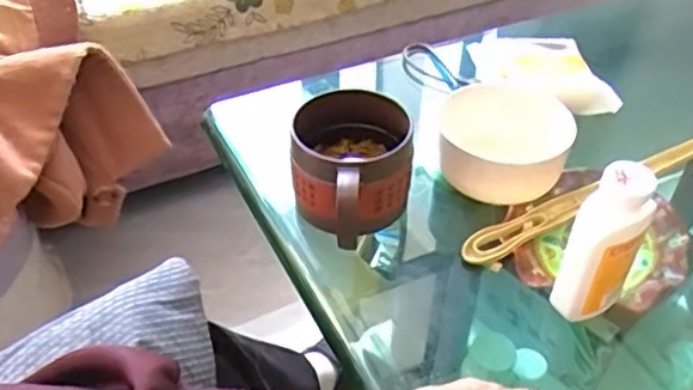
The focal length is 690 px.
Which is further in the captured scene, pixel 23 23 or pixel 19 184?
pixel 23 23

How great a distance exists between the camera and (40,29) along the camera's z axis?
87.5cm

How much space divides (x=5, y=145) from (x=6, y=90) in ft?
0.22

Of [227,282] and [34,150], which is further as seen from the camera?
[227,282]

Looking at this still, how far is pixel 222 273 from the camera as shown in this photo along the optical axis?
3.680ft

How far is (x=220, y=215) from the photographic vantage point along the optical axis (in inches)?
47.26

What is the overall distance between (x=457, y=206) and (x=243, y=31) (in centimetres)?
55.3

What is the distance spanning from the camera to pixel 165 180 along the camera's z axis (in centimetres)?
117.5

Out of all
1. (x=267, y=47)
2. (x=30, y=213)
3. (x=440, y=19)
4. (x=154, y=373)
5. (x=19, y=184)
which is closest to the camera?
(x=154, y=373)

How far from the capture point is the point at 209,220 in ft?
3.93

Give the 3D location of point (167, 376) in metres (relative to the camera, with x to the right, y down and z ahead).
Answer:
(-0.077, 0.078, 0.297)

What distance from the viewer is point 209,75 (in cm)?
105.8

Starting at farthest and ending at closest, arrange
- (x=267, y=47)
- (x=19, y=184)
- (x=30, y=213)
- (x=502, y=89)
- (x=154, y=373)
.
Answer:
1. (x=267, y=47)
2. (x=30, y=213)
3. (x=19, y=184)
4. (x=502, y=89)
5. (x=154, y=373)

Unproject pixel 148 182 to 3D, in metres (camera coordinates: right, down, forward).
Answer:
(-0.334, -0.021, 1.162)

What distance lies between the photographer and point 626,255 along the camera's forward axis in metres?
0.45

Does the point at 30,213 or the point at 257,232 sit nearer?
the point at 30,213

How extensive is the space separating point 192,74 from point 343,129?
540mm

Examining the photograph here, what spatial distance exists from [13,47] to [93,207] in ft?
0.71

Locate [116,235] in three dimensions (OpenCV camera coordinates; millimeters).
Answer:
(-390, 68, 1166)

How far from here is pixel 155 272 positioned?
1.800ft

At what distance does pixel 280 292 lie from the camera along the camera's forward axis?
1.09m

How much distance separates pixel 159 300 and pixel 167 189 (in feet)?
2.39

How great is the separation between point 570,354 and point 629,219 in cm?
38.0
